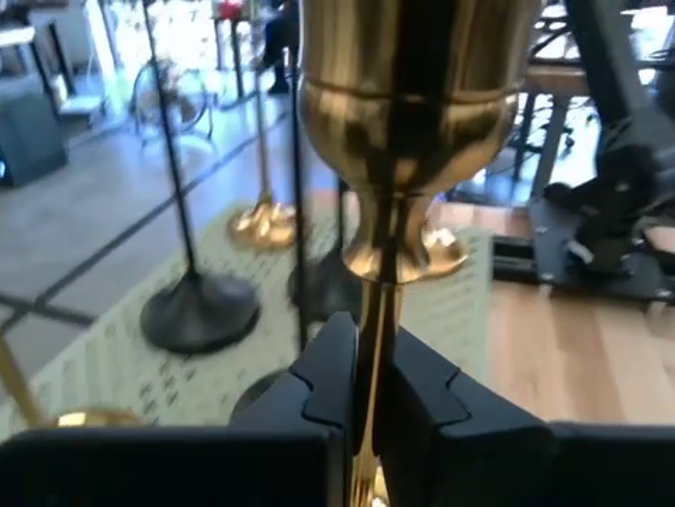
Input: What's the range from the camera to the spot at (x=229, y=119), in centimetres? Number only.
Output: 391.2
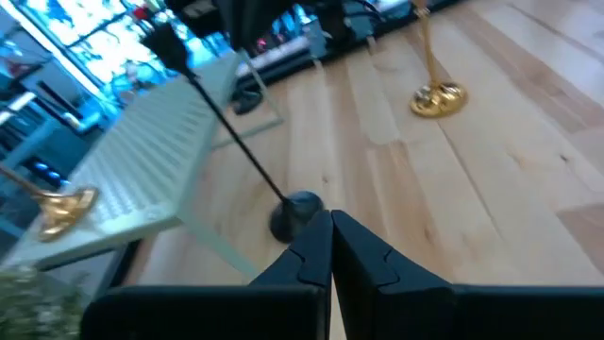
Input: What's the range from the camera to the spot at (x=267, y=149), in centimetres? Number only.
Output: 49.7
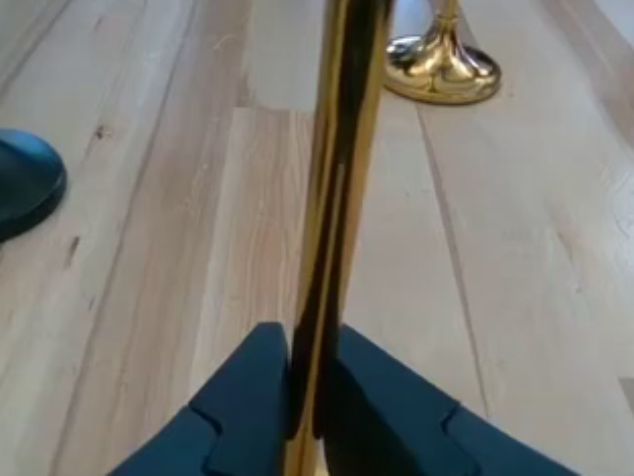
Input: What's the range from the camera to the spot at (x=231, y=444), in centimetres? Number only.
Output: 6.5
